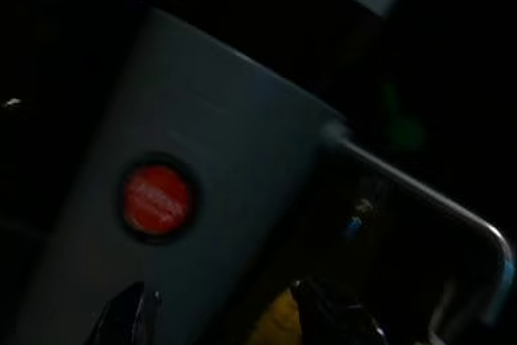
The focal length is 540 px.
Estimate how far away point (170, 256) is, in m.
0.271
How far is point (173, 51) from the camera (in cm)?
24.9
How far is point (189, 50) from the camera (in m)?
0.245
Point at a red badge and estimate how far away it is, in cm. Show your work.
Pixel: (160, 195)
Edges: (158, 165), (158, 236)
Size in pixels = 236 - 165 = 71 px
Real size ~ 3.4 cm
Distance = focal length * real size / size in pixels = 540 * 3.4 / 71 = 25.9 cm
